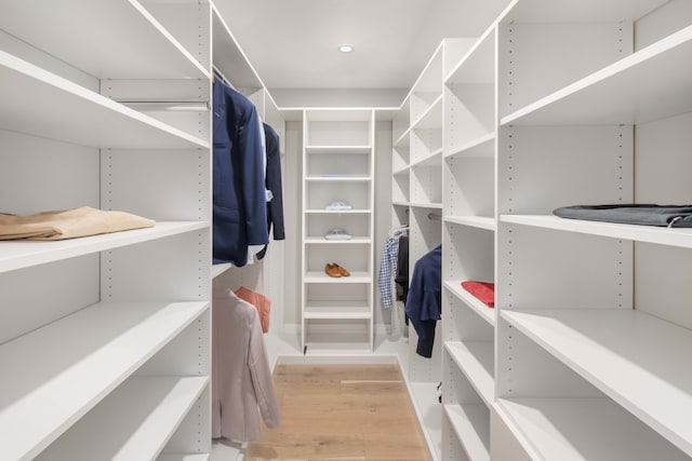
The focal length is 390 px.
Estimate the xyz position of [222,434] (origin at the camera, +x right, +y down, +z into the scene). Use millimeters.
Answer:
(-631, 1041, 1975)

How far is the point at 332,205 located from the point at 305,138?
0.66 meters

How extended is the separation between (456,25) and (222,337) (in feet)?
7.84

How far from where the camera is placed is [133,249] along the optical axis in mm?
1479

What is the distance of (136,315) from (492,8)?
247 cm

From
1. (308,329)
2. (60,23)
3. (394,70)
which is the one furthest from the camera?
(308,329)

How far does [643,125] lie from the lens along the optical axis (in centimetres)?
117

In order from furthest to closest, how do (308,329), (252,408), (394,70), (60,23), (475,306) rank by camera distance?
(308,329) > (394,70) > (252,408) > (475,306) > (60,23)

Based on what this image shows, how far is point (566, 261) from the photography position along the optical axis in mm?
1229

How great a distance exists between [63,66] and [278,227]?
1475 millimetres

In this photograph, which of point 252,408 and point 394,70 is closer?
point 252,408

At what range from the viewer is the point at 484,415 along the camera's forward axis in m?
1.81

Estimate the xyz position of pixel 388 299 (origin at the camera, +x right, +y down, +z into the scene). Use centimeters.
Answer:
(37, 59, 332)

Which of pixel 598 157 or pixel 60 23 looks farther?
pixel 598 157

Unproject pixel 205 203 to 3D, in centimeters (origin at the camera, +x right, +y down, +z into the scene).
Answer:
(-53, -10, 147)

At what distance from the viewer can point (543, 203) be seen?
48.7 inches

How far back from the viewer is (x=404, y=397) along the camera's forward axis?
2.81 m

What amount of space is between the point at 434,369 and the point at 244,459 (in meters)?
1.41

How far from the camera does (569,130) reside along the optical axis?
1.21m

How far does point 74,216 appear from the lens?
936 millimetres

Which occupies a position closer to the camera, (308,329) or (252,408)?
(252,408)

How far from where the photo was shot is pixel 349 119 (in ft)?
12.3

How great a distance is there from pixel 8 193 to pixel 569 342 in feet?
5.10
